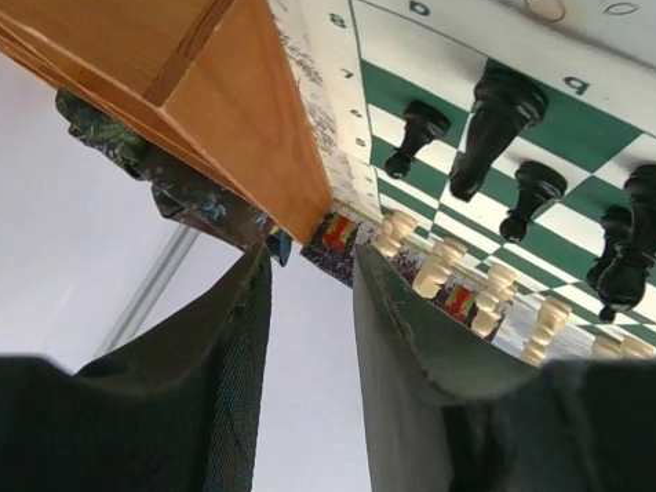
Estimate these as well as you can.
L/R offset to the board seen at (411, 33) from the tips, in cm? Roughly 2.4 cm right.
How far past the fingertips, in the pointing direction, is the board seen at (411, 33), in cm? Roughly 4.0 cm.
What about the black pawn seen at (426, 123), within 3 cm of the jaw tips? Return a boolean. False
